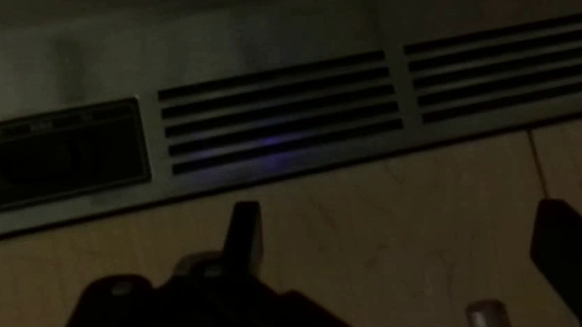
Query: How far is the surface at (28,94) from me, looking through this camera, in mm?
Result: around 172 millimeters
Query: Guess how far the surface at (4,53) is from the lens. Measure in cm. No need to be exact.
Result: around 17 centimeters
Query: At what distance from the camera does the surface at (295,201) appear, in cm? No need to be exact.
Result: around 18 centimeters
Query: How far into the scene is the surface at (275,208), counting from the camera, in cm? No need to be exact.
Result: around 18 centimeters
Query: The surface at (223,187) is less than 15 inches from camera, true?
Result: yes
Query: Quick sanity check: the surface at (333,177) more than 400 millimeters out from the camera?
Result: no
